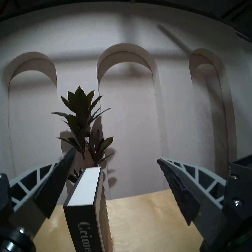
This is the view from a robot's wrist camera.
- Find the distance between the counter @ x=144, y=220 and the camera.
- 16.8in
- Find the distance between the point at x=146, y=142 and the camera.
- 67.8in
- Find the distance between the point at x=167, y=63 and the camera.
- 63.7in
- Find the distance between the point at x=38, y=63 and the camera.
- 58.7in
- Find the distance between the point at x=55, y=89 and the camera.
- 60.1in
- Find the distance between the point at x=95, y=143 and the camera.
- 54.1in
